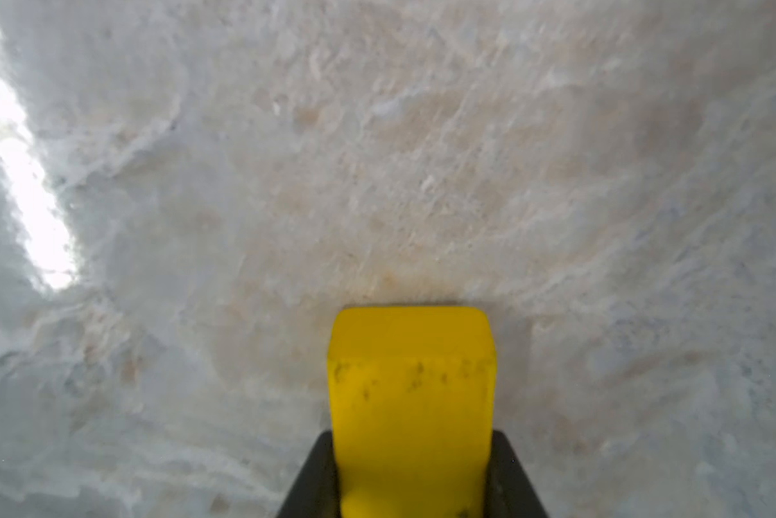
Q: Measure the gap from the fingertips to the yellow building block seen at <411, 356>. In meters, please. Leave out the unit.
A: 0.033
